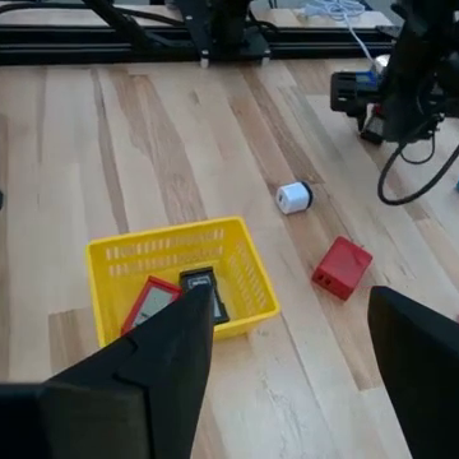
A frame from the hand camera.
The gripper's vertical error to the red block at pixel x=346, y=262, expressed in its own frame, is 13.1 cm down.
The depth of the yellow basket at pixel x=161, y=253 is 41.1 cm.
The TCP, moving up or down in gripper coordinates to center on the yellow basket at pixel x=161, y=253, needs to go 10.8 cm down.
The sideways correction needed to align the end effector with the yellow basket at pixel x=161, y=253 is 10.5 cm left.
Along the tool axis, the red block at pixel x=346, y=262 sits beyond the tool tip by 31.3 cm.
